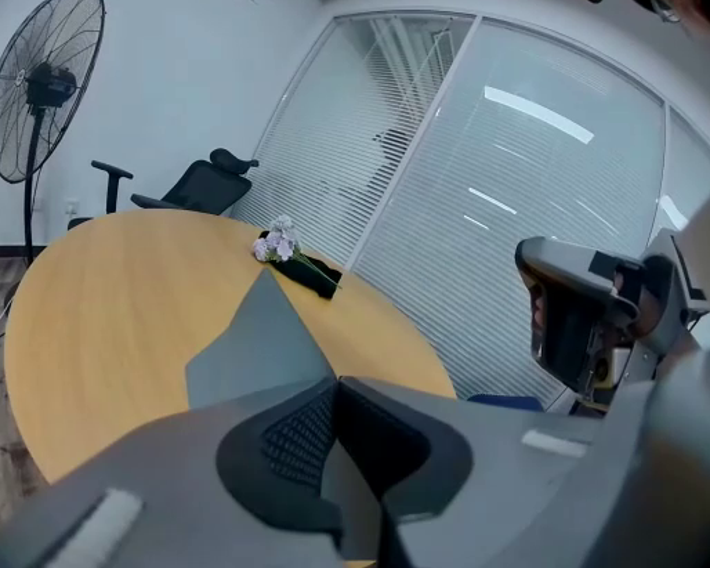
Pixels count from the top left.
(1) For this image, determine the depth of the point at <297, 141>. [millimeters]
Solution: 1122
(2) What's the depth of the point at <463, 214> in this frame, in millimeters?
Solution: 779
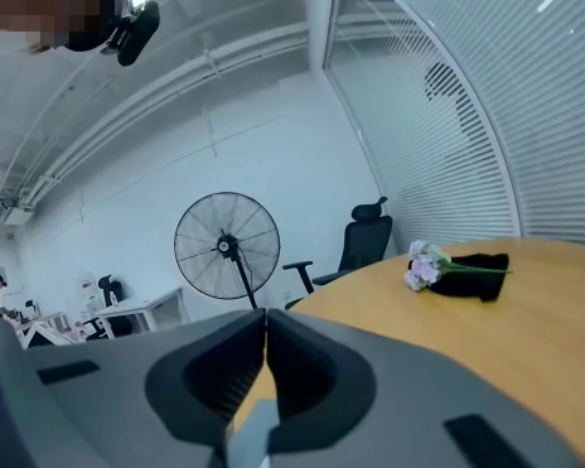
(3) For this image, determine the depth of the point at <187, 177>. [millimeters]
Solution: 1838
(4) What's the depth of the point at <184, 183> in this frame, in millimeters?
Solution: 1841
